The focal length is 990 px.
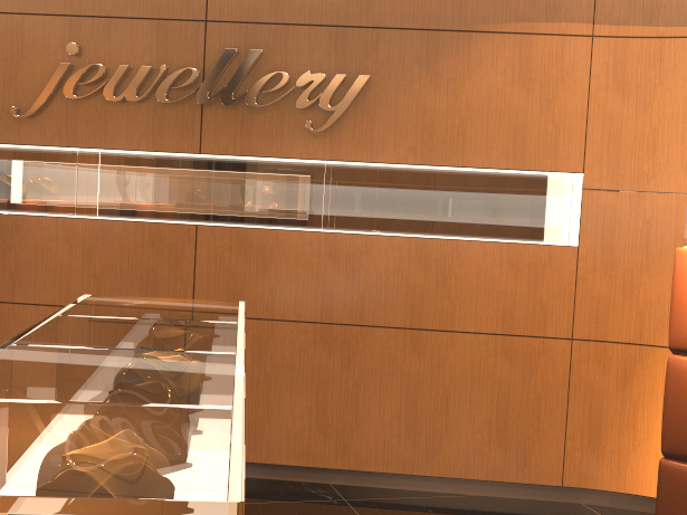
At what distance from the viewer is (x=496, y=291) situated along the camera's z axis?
5.51 m

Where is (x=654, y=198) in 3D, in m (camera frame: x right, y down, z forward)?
(1.68, -0.32, 5.37)

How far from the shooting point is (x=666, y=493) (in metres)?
4.56

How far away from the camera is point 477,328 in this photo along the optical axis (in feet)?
18.2

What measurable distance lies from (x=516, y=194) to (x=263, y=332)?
162cm

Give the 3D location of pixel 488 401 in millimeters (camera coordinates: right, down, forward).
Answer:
(814, 808, 5551)

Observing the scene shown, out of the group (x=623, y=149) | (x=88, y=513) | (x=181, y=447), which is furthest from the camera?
(x=623, y=149)

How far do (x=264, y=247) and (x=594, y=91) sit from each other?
79.6 inches

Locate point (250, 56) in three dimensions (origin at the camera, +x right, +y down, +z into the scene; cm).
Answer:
(-52, -112, 551)

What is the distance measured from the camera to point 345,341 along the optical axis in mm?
5601

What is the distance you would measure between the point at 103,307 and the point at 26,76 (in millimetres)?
2848

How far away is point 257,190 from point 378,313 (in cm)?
97

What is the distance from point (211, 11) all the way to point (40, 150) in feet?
4.16

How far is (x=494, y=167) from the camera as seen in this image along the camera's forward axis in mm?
5480

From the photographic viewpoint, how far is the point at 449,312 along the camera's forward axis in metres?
5.54

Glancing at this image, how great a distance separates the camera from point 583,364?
5494 mm

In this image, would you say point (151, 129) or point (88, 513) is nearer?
point (88, 513)

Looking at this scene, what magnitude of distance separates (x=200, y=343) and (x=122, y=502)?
54.1 inches

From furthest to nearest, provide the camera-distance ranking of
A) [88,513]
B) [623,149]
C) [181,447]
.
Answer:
1. [623,149]
2. [181,447]
3. [88,513]

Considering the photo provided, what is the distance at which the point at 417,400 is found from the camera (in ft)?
18.3

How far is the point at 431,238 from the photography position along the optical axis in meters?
5.54

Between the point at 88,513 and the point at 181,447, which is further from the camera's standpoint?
the point at 181,447

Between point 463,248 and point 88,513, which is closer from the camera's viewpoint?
point 88,513
